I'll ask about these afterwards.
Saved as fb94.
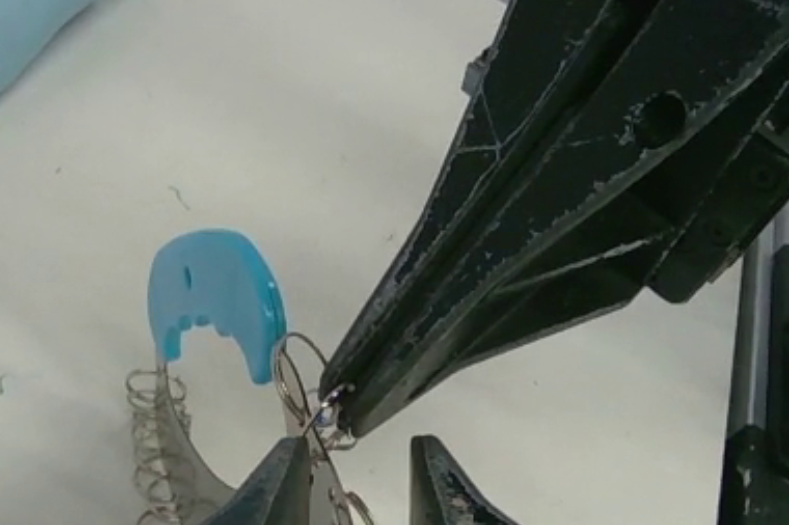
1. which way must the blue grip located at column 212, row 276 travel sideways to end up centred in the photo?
right
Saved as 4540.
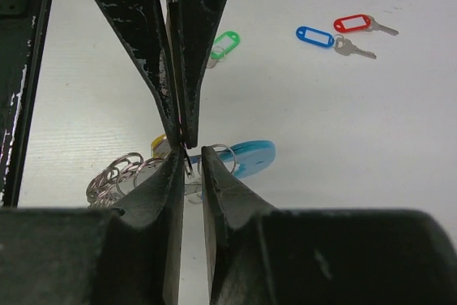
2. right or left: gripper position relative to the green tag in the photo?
left
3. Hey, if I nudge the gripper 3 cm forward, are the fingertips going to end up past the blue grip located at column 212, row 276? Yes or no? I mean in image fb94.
no
